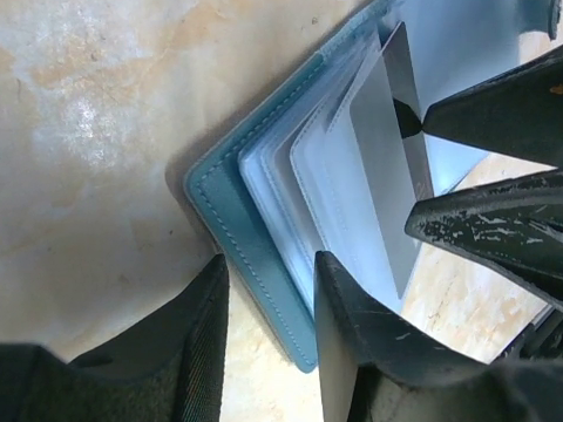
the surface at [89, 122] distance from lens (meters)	0.112
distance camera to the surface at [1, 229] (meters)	0.106
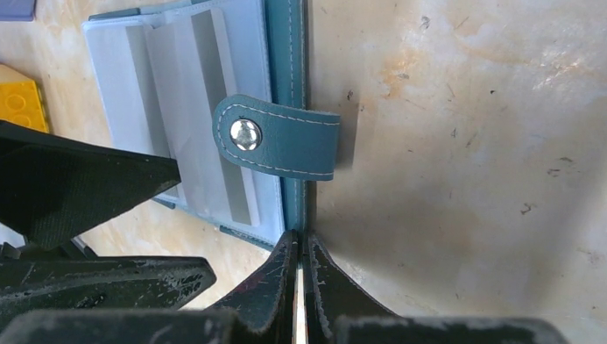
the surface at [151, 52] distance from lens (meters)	0.179
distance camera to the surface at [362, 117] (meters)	0.122
